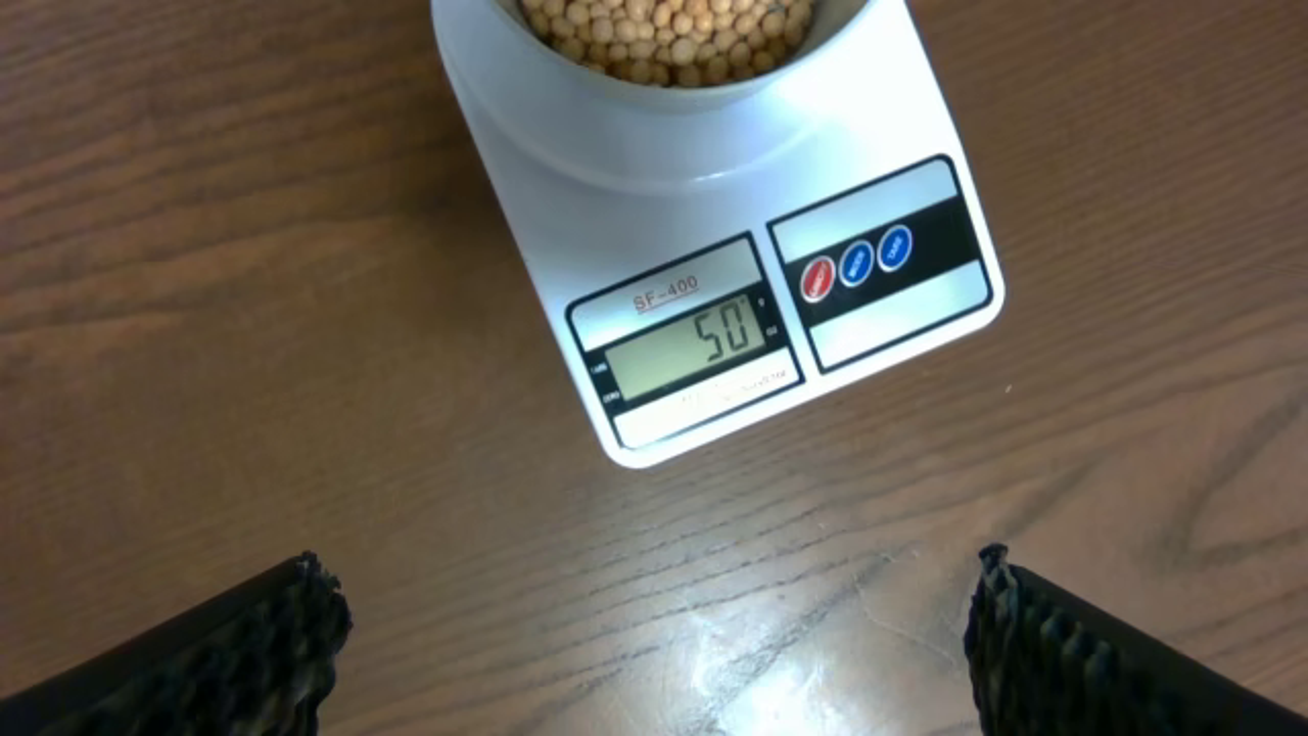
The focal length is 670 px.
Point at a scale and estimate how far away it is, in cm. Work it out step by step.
Position in the image: (900, 144)
Edge pixels: (518, 243), (933, 71)
Size in pixels = √((933 − 518)² + (243 − 71)²) = 449 px
True size ≈ 15.1 cm
Depth = focal length × true size ÷ size in pixels = 670 × 15.1 ÷ 449 = 22.5 cm
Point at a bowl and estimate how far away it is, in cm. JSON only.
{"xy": [675, 101], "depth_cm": 18.2}
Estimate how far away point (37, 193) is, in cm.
23.2
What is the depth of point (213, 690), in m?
0.07
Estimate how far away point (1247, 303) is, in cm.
25.0
